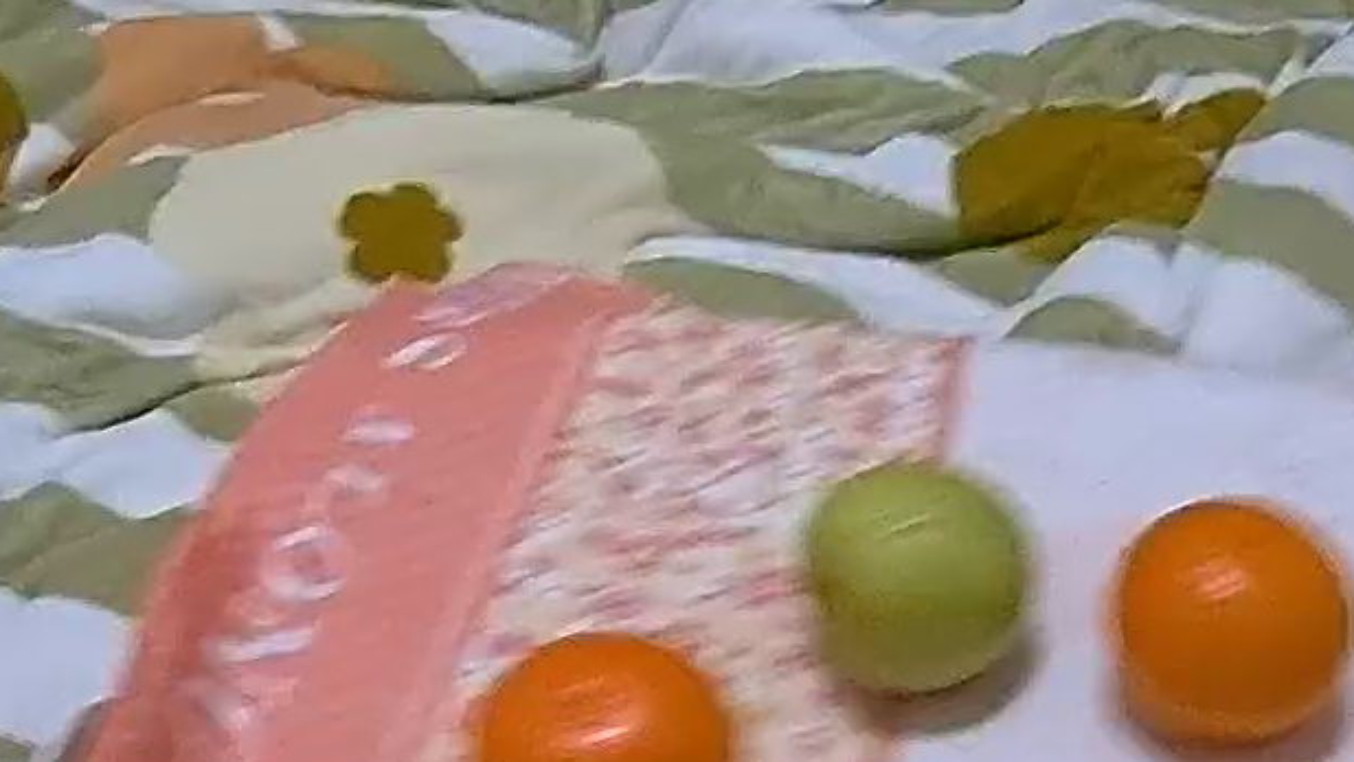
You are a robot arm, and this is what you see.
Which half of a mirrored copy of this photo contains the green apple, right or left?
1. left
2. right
1.
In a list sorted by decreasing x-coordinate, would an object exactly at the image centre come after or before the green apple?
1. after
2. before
1.
